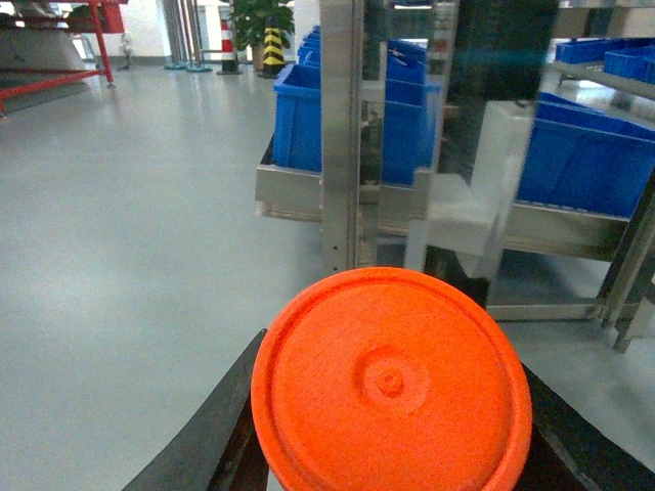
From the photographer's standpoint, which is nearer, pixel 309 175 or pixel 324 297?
pixel 324 297

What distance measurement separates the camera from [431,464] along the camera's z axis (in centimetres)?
6.0

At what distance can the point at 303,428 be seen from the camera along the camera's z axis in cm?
6.3

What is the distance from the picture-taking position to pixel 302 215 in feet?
2.821

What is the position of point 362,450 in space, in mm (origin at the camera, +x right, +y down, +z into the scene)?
(4, 30, 62)

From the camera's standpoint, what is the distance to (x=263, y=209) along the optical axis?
0.861 metres

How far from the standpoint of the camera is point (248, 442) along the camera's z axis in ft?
0.223

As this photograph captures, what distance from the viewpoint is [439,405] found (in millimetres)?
64

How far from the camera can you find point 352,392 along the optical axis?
0.215 feet

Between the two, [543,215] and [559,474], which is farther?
[543,215]

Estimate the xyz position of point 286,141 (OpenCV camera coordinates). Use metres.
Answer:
(-0.096, -0.224, 0.818)

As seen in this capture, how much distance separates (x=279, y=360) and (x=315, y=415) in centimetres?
1.1

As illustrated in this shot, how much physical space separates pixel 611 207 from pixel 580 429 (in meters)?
1.039

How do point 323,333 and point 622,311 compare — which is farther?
point 622,311

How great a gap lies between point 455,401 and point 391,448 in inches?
0.49

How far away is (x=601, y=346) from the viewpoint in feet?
3.044

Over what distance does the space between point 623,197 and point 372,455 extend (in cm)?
106.4
